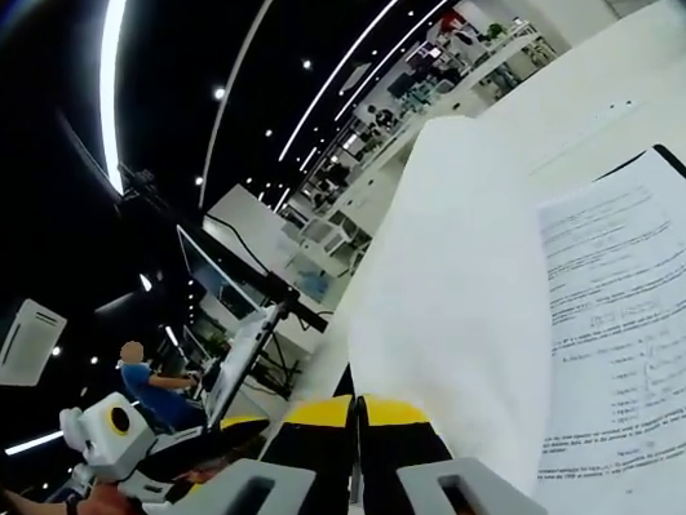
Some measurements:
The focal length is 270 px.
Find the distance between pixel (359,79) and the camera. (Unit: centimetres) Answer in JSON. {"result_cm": 502.0}
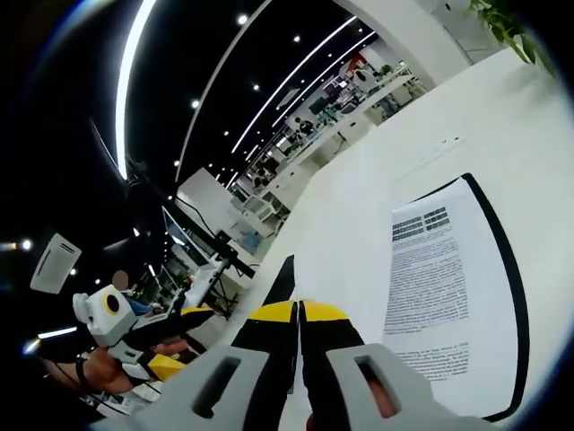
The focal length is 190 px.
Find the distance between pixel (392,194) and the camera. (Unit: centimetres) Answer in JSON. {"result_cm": 34.7}
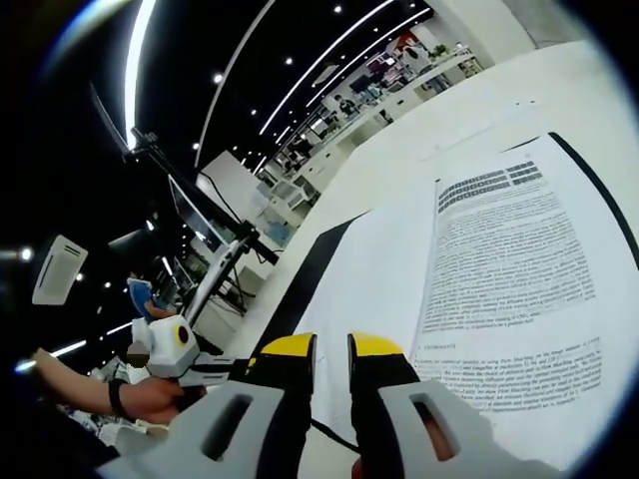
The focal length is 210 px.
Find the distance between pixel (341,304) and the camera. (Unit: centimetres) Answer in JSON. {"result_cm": 23.7}
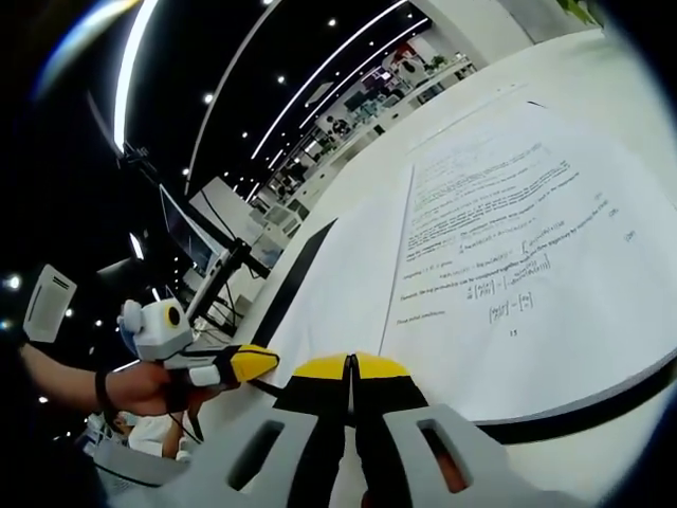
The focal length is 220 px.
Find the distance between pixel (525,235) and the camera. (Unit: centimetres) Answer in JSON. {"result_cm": 8.6}
